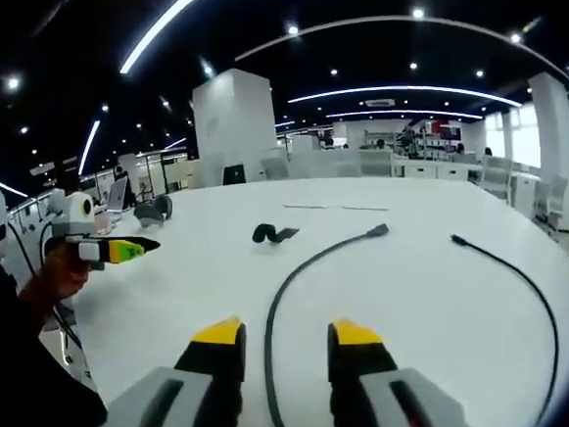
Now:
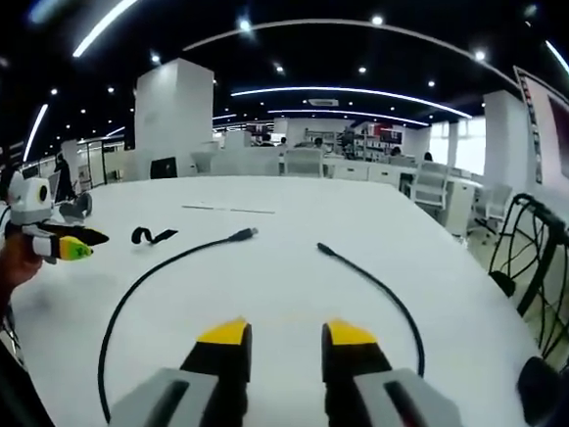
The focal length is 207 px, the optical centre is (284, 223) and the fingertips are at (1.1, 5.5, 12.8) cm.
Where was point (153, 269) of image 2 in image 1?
[301, 266]
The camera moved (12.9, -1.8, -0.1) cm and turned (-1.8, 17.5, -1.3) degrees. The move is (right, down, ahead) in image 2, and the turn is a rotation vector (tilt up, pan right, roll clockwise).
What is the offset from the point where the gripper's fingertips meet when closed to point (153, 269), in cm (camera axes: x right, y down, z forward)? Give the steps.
In image 1: (301, 266)
Lens distortion: too large to triangulate
Depth ≈ 25.6 cm
Right of the camera ≈ -19.4 cm
Down from the camera ≈ 6.9 cm
Offset = (right, down, depth) - fingertips = (-19.4, 6.9, 25.6) - (1.1, 5.5, 12.8) = (-20.5, 1.4, 12.8) cm
Between the fingers? no
